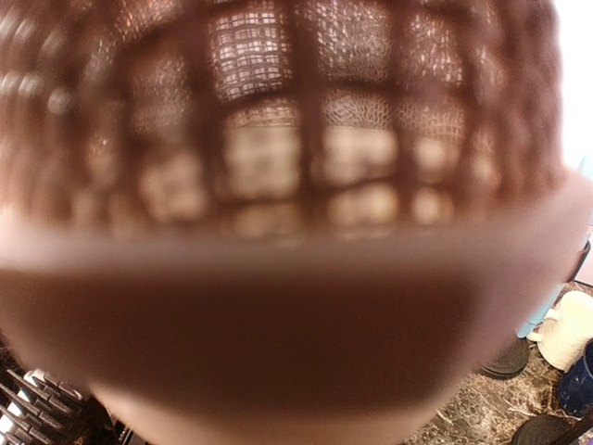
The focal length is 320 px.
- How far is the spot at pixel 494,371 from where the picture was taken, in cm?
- 34.2 centimeters
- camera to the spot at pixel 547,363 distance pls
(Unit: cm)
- 34.0 centimeters
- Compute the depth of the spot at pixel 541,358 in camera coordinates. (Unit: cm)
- 35.1 centimeters
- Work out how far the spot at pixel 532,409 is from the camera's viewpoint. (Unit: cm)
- 29.0 centimeters
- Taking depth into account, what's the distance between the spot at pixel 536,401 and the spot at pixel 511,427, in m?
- 0.060 meters
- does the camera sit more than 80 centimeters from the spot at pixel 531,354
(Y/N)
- N
